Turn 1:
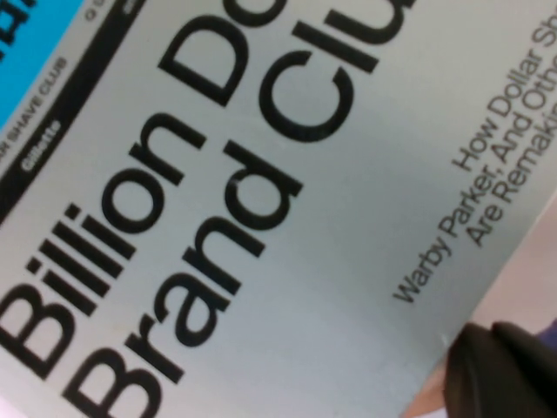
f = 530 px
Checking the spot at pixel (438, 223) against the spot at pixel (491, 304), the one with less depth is the spot at pixel (438, 223).
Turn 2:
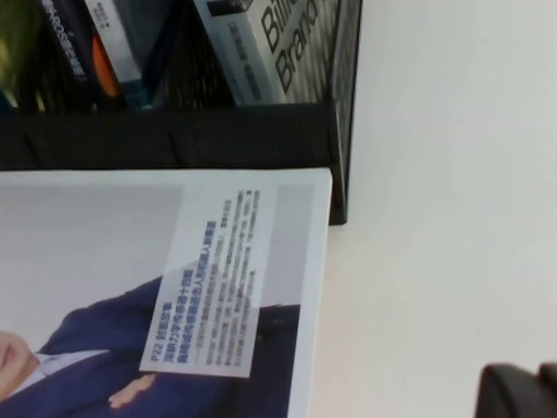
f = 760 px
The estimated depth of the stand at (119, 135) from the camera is 390 millimetres.
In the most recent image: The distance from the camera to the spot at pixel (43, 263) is 384 millimetres.
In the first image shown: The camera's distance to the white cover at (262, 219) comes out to 116 millimetres.
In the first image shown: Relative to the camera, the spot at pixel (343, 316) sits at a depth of 111 millimetres.
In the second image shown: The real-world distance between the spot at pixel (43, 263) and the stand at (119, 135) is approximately 77 millimetres.
